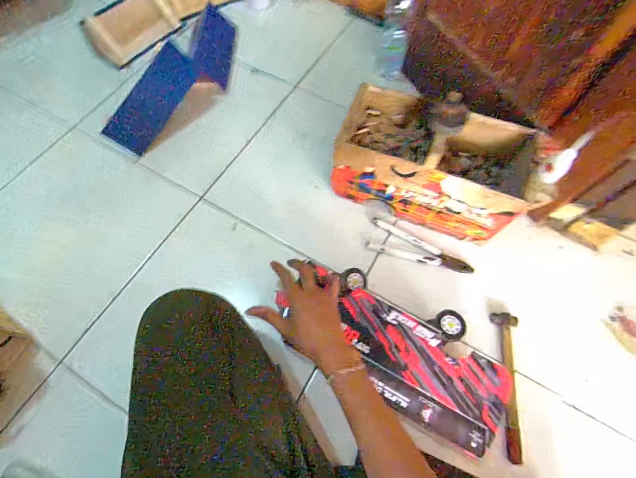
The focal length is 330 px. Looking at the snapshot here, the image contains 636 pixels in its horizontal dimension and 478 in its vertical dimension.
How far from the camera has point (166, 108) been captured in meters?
0.777

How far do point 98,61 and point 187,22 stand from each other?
34.7 cm

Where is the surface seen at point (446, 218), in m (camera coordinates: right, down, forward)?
(0.251, -0.041, 0.645)

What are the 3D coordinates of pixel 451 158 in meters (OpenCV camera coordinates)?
(0.264, -0.159, 0.649)

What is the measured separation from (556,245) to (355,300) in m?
0.481

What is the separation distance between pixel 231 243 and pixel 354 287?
29.0 centimetres

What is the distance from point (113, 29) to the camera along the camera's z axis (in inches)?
33.80

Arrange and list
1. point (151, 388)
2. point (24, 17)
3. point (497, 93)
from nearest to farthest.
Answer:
point (151, 388)
point (497, 93)
point (24, 17)

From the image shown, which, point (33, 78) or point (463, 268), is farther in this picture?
point (33, 78)

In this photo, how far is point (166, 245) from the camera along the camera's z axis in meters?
0.681

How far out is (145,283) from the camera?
0.648 m

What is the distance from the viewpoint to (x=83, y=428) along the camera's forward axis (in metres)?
0.541

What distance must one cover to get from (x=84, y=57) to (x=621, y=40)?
1294 millimetres

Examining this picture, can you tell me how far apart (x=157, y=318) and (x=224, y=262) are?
24.4 cm

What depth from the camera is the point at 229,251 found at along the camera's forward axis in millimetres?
687

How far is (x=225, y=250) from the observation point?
68.8 centimetres

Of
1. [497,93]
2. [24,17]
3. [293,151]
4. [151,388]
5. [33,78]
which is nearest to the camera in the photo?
[151,388]

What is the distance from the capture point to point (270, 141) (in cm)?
80.9

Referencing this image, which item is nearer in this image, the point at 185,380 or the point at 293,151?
the point at 185,380

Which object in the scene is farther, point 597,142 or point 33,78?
point 33,78

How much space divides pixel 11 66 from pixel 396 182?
1042 mm

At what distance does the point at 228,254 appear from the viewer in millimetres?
685

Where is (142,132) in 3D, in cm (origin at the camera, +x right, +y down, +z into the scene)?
(-40.9, -24.9, 76.8)
